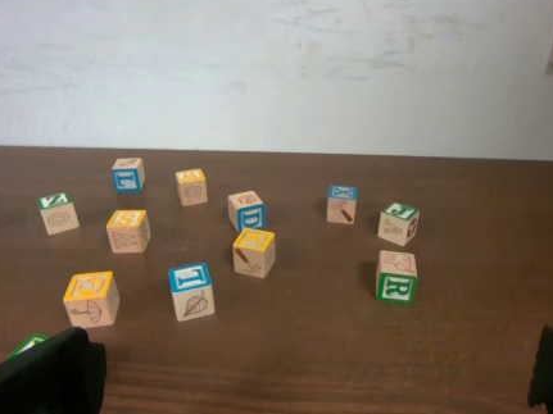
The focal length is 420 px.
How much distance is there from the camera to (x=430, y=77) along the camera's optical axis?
565 mm

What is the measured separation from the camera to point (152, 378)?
0.954 feet

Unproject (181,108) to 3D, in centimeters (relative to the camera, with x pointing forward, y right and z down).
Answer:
(60.9, -13.7, -14.3)

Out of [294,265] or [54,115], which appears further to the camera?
[54,115]

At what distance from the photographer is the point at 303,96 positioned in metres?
0.589

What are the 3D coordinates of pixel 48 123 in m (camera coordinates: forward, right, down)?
(0.634, -0.340, -0.125)

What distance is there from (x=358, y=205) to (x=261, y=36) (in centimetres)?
26.1

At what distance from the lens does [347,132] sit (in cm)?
61.4

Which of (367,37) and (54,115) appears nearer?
(367,37)

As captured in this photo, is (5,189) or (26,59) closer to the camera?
(5,189)

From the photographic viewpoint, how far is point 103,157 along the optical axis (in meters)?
0.619

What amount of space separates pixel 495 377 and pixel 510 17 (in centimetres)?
46.0

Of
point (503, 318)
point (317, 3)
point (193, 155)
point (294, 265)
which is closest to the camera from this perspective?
point (503, 318)

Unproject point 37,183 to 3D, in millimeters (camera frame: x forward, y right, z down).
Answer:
(546, -305, -30)

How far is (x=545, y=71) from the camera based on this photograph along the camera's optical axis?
1.806 feet

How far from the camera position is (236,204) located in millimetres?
437

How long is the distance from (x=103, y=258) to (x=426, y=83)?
1.529 ft

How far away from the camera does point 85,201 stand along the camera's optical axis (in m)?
0.506

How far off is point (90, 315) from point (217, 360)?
106mm

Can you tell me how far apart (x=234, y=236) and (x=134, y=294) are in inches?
4.63

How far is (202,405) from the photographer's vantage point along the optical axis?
27.3 cm

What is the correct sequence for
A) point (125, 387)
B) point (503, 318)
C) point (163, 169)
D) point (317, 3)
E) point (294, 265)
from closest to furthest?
point (125, 387) → point (503, 318) → point (294, 265) → point (317, 3) → point (163, 169)

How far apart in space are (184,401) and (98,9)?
50.1 cm
